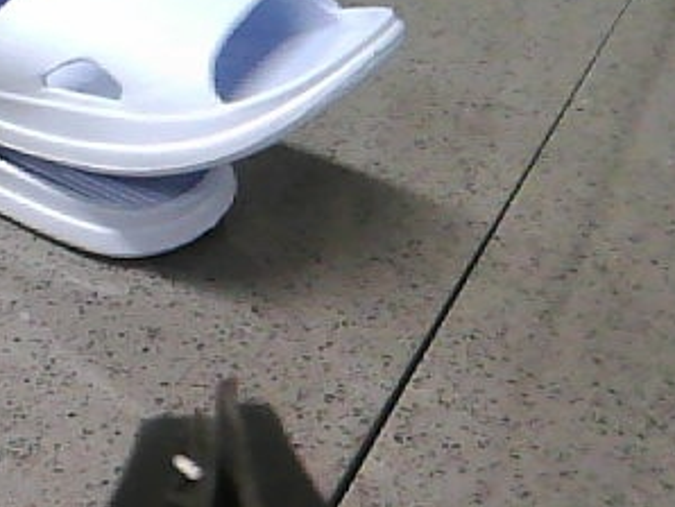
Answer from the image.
Which is farther out, the spot at [277, 168] or the slippers at pixel [82, 73]? Format: JSON
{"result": "spot at [277, 168]"}

How far away does the spot at [637, 381] sit from the point where this was shot (cm)? Format: JSON
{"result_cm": 40.5}

Relative to the camera, is the spot at [411, 26] nearer than the spot at [429, 299]? Format: JSON
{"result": false}

